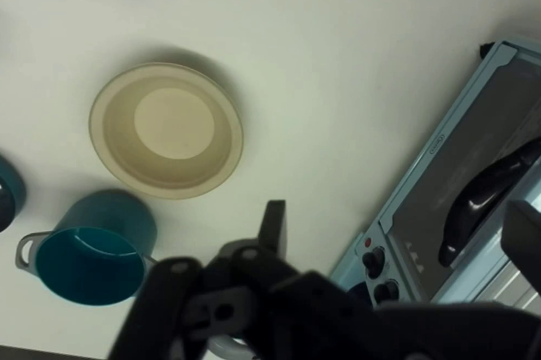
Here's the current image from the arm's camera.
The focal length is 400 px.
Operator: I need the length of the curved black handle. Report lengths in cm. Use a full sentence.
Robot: The object referred to as the curved black handle is roughly 11.2cm long.
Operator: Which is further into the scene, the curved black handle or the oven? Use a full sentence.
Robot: Given the curved black handle and the oven, the farther one from the lens is the oven.
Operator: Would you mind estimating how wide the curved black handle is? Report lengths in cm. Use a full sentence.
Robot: The width across the curved black handle works out to 2.9cm.
